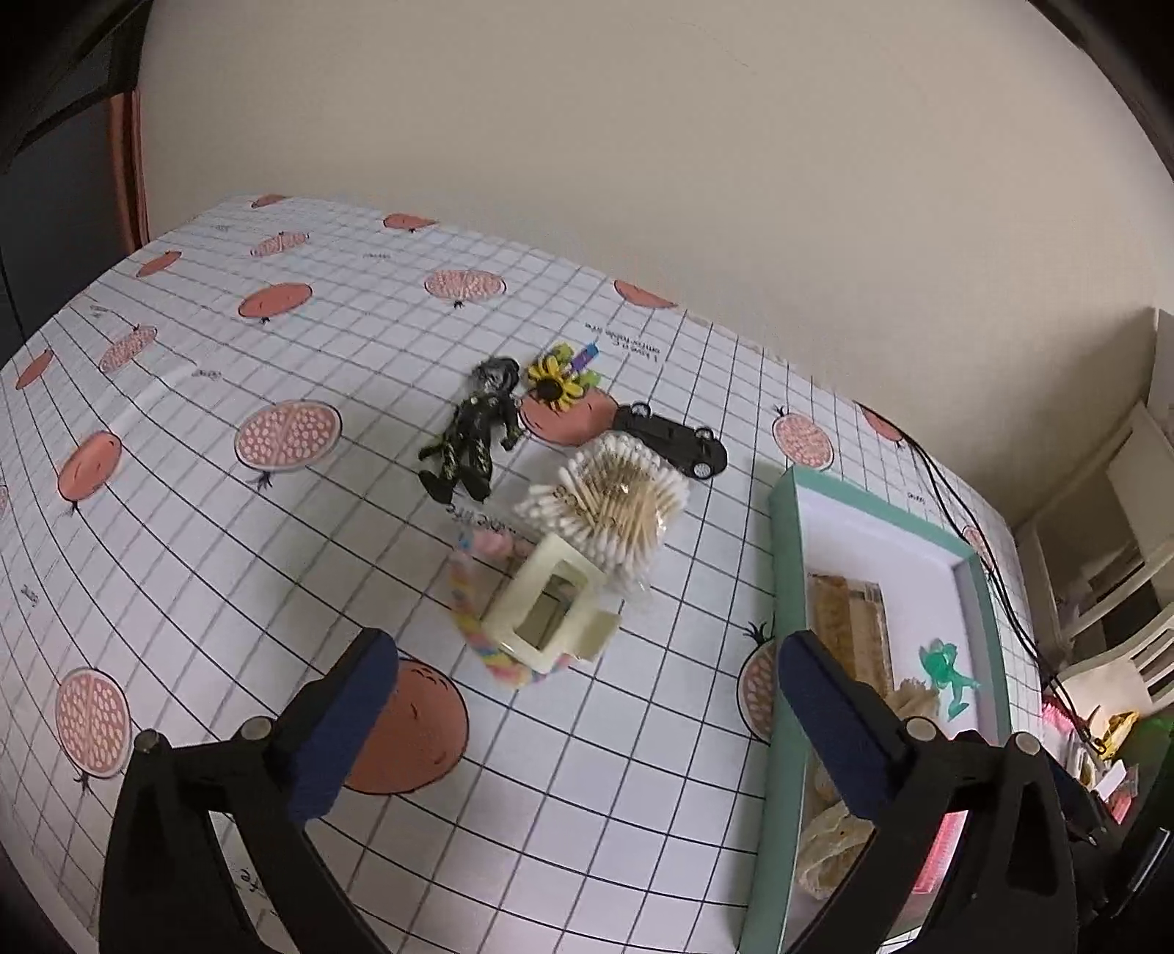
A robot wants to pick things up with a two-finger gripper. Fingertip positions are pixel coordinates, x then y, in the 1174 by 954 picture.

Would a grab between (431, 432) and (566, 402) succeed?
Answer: No

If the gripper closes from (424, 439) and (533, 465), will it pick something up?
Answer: Yes

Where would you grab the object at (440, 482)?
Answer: [[420, 440], [532, 473]]

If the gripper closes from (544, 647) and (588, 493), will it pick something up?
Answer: No

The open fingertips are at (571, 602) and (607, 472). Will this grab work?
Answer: No

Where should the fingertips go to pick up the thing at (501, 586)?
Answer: [[522, 490], [645, 603]]

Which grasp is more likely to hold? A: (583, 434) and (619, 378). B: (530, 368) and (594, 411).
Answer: B

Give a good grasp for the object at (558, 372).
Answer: [[512, 373], [611, 398]]

